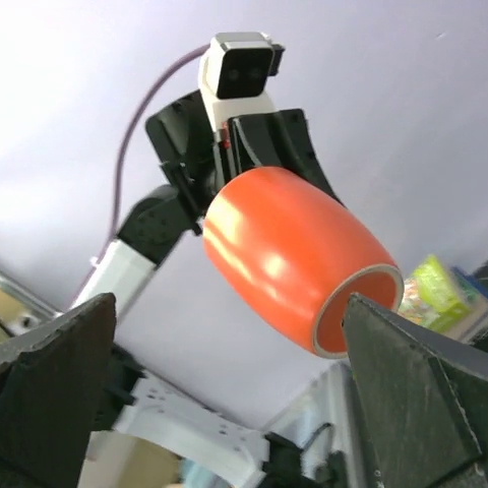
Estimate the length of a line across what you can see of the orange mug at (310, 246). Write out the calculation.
Physical span ≈ 7.2 cm
Edge pixels: (251, 307), (347, 210)
Span in the image = sqrt((347 - 251)^2 + (307 - 210)^2) = 136 px
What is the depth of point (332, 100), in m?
0.621
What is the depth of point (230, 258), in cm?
22.2
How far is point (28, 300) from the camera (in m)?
0.857
